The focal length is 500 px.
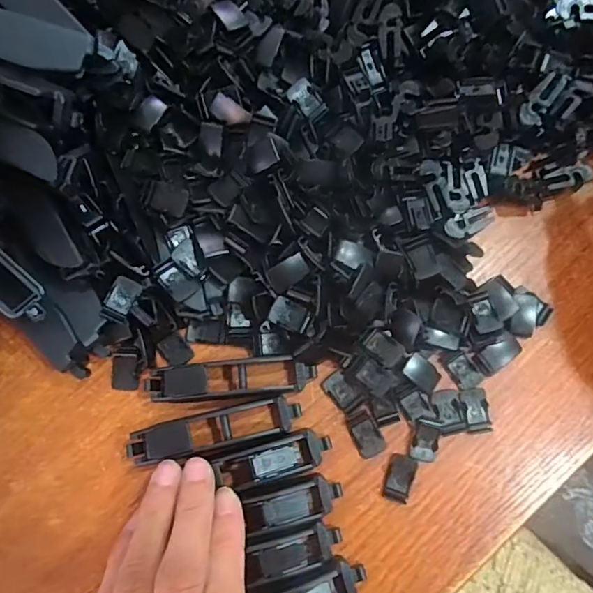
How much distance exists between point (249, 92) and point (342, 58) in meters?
0.049

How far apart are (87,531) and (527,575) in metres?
0.243

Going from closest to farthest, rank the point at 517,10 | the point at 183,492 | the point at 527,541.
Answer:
the point at 183,492 < the point at 517,10 < the point at 527,541

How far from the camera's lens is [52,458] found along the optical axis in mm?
225

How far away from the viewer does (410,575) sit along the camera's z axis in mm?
220

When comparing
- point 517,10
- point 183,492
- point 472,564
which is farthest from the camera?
point 517,10

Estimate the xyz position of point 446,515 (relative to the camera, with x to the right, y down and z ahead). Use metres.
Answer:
(0.068, 0.100, 0.227)

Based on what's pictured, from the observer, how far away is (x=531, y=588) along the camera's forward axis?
0.927 ft

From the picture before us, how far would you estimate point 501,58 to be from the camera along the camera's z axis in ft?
0.806

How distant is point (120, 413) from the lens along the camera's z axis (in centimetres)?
23.1

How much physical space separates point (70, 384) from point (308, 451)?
115mm

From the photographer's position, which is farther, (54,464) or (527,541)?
(527,541)

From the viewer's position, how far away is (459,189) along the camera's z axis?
25.2cm

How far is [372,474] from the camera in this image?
0.229 metres

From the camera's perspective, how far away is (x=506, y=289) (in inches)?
9.71

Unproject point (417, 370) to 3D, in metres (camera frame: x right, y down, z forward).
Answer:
(0.061, 0.037, 0.249)

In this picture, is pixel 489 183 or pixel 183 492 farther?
pixel 489 183

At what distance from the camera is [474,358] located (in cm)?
24.1

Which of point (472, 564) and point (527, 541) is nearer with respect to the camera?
point (472, 564)

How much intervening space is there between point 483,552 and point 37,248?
239 millimetres

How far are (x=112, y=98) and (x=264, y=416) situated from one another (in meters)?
0.169

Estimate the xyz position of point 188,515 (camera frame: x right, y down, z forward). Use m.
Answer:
(-0.042, 0.085, 0.192)

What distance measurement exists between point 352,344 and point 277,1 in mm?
177
